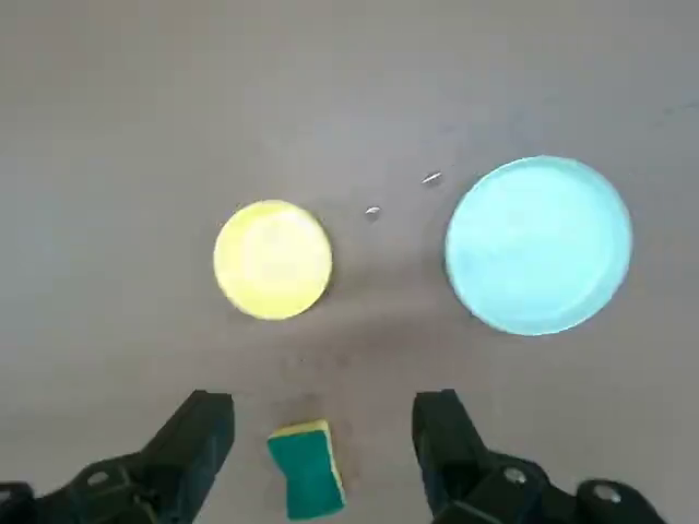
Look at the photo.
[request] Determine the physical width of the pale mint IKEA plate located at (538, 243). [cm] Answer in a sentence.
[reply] The width of the pale mint IKEA plate located at (538, 243) is 18.6 centimetres.
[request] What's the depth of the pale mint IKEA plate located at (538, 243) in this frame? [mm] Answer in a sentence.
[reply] The estimated depth of the pale mint IKEA plate located at (538, 243) from the camera is 446 millimetres.
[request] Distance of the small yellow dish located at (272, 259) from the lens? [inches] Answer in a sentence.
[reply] The distance between the lens and the small yellow dish located at (272, 259) is 18.3 inches.
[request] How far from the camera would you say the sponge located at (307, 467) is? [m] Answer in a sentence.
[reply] From where the picture was taken, the sponge located at (307, 467) is about 0.470 metres away.
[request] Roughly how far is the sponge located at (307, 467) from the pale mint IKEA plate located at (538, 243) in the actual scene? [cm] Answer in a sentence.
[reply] As the crow flies, the sponge located at (307, 467) to the pale mint IKEA plate located at (538, 243) is 35.2 centimetres.
